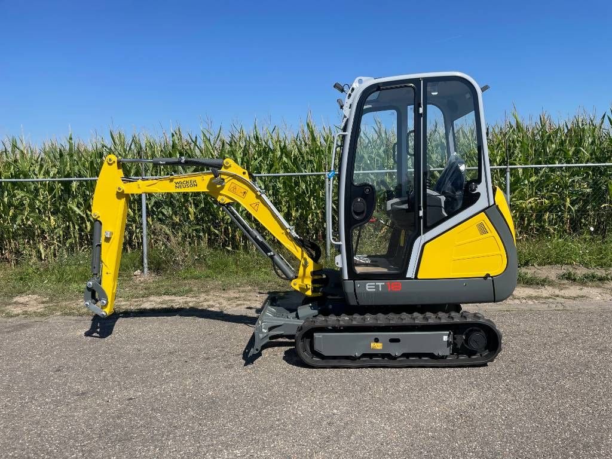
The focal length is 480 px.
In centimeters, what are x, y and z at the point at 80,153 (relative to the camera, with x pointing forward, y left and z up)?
(1040, 485, 163)

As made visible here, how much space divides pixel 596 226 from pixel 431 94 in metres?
7.49

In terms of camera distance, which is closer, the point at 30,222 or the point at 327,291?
the point at 327,291

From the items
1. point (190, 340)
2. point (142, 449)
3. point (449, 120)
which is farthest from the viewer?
point (190, 340)

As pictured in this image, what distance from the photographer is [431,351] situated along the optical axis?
4582mm

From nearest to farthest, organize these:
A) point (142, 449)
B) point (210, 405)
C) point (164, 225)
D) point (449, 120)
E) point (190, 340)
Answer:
point (142, 449)
point (210, 405)
point (449, 120)
point (190, 340)
point (164, 225)

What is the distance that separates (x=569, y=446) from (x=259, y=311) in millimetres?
4310

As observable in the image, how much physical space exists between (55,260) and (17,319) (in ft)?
10.7

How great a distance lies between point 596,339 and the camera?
17.4 ft

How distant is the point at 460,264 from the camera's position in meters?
4.55

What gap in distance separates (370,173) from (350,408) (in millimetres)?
2147

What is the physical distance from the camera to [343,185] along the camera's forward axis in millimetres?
4570

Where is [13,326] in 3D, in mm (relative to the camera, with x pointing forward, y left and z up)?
(6383, 3862, -1274)

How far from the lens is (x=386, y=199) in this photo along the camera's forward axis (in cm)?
471

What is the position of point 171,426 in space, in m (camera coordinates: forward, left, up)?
(3.66, 1.02, -1.49)

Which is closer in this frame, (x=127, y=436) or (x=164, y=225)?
(x=127, y=436)

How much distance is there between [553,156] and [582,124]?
3.42 ft

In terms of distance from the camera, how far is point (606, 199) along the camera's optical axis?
9.85 metres

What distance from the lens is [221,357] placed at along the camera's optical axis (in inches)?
199

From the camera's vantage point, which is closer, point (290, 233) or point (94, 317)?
point (290, 233)

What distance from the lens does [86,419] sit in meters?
3.80

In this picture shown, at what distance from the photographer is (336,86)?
4.80 m

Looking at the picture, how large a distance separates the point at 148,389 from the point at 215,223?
596 cm
